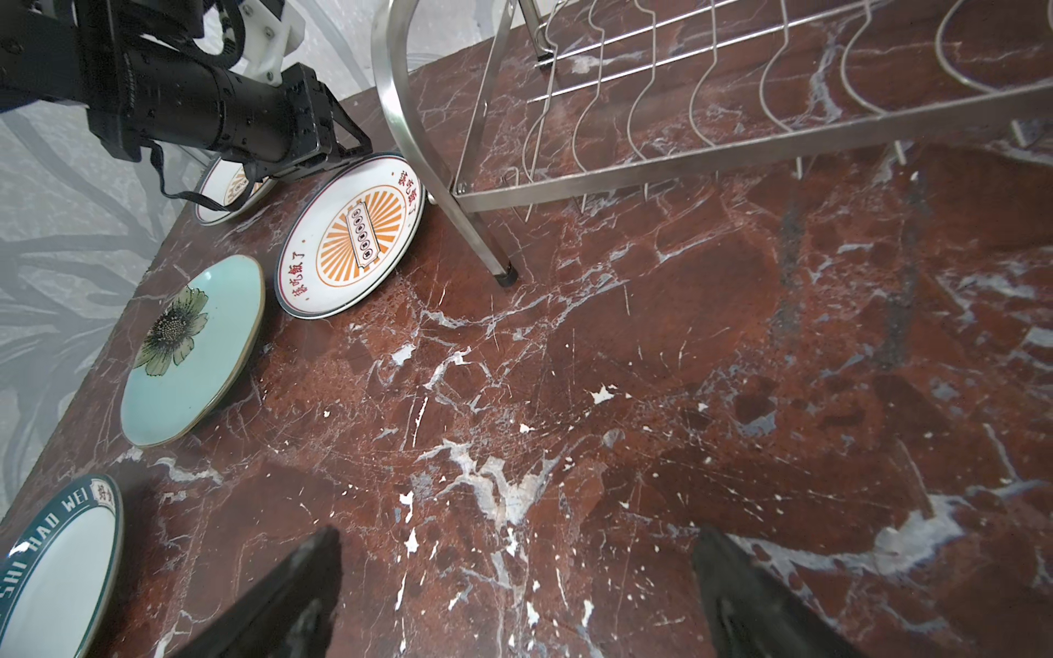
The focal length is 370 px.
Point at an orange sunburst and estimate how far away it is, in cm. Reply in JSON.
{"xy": [338, 268], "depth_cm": 36.0}
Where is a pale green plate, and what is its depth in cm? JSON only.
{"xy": [199, 341], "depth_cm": 40.5}
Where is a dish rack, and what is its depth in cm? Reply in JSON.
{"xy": [455, 190], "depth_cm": 20.6}
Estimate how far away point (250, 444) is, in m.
0.32
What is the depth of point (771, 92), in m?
0.25
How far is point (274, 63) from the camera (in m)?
0.31
